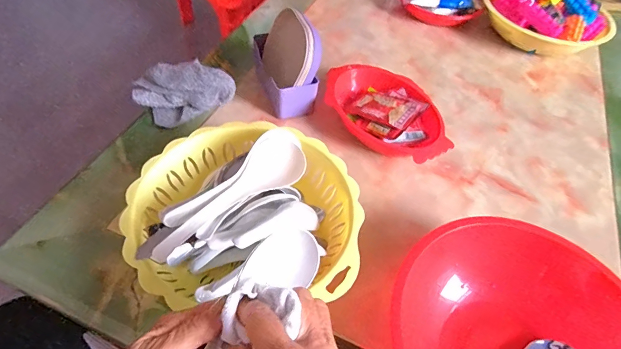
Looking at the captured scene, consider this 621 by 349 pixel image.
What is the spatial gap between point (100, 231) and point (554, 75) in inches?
32.11

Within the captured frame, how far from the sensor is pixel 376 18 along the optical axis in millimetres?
812

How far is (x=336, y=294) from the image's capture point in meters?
0.36

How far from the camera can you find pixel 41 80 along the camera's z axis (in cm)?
141.2

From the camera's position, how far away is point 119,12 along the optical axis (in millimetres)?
1688

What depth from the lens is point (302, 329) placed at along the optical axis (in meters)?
0.25

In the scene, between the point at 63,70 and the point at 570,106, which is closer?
the point at 570,106

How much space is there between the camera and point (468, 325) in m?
0.41

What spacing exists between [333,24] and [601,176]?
538 mm

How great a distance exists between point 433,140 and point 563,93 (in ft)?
1.13

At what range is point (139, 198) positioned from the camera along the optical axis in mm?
413

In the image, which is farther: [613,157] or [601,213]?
[613,157]

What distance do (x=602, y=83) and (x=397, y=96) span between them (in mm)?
444

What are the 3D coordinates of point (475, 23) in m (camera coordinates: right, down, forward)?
(0.352, -0.322, 0.812)

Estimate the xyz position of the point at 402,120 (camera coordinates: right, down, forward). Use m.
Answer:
(0.132, -0.077, 0.545)

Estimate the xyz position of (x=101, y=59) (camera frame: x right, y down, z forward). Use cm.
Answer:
(-81.1, -44.7, 147.6)

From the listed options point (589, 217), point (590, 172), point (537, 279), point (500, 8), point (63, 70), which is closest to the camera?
point (537, 279)

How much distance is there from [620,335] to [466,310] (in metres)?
0.14

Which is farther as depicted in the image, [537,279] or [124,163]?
[124,163]

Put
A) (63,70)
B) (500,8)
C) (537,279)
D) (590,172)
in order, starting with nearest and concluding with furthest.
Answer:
(537,279) < (590,172) < (500,8) < (63,70)

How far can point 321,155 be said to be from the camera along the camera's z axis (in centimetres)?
47.1

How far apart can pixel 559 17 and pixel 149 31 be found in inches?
58.80

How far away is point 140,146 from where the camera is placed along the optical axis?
21.13 inches
